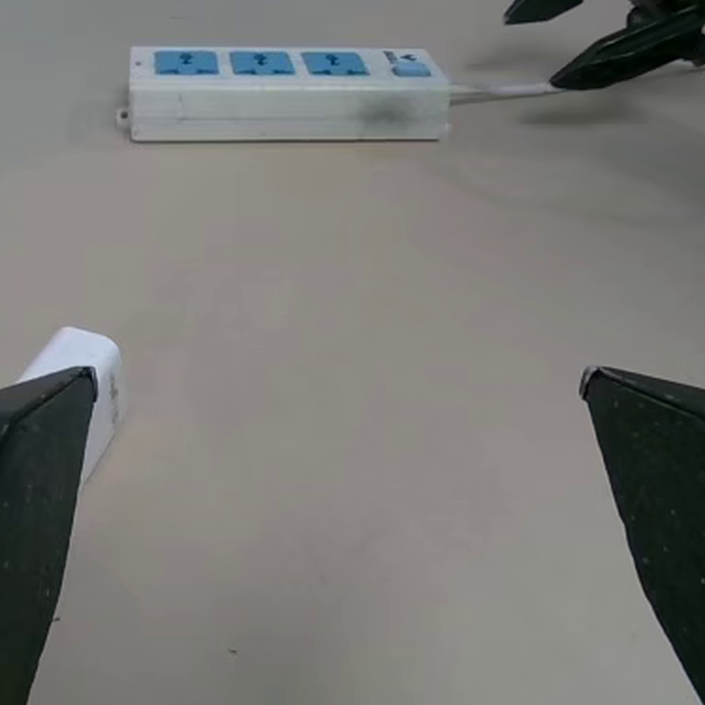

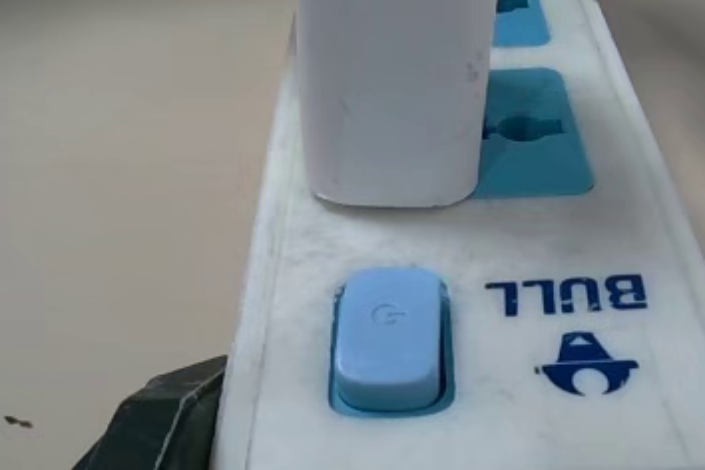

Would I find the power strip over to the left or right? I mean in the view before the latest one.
left
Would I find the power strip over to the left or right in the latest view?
right
